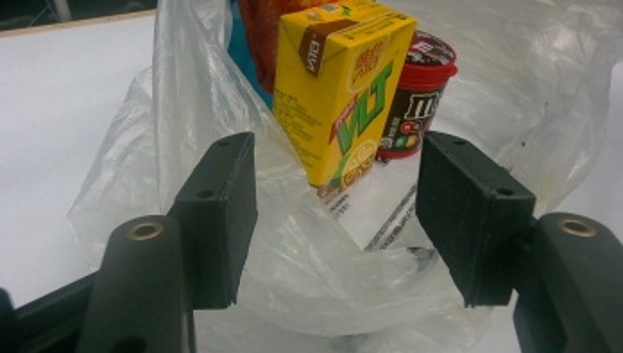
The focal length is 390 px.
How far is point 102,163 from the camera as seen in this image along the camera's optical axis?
0.24m

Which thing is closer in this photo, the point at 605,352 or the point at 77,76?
the point at 605,352

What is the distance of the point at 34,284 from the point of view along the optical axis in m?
0.18

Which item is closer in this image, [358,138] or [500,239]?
[500,239]

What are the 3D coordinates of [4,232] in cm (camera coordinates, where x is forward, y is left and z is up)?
(19.9, 15.8, -2.9)

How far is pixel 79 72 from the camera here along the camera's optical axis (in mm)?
322

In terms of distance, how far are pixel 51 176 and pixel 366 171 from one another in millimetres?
195

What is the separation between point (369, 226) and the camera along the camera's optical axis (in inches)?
9.12

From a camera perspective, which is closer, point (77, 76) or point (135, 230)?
point (135, 230)

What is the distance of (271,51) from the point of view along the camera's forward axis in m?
0.20

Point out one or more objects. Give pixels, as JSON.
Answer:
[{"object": "bag", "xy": [310, 262]}]

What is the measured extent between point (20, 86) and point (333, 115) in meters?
0.26

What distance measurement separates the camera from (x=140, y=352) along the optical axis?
5.3cm

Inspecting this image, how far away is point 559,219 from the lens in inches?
2.73

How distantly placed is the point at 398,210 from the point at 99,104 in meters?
0.23

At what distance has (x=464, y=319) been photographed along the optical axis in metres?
0.18

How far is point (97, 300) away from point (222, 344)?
0.396 feet

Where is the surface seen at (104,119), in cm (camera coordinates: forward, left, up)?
(28.0, 14.9, 4.1)
